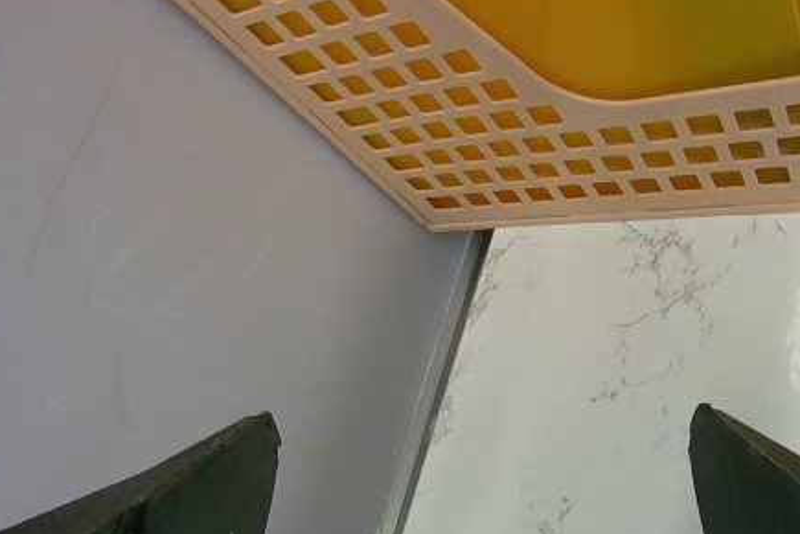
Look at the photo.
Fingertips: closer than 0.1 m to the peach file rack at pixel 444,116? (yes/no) No.
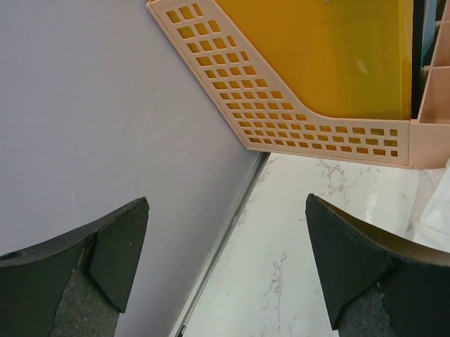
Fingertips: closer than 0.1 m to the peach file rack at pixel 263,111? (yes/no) No.
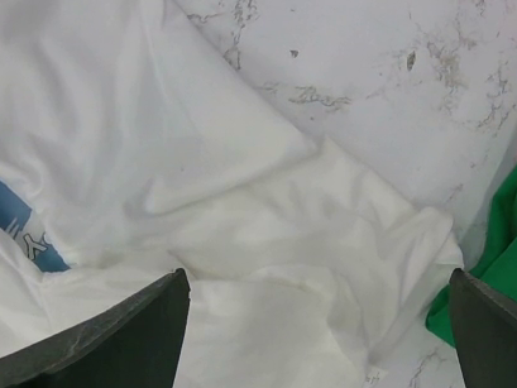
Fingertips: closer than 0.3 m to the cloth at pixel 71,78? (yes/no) Yes.
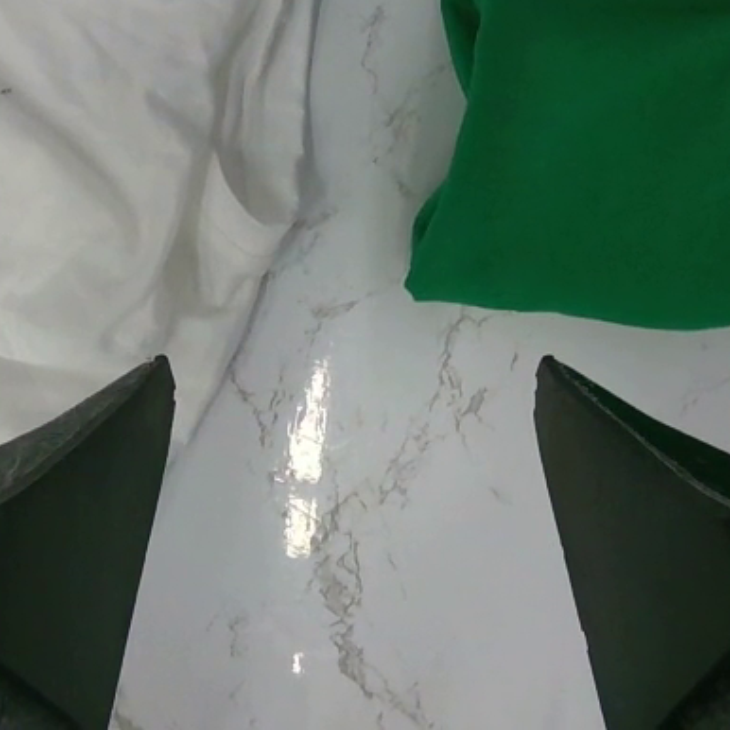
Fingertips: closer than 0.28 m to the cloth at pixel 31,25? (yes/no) Yes.
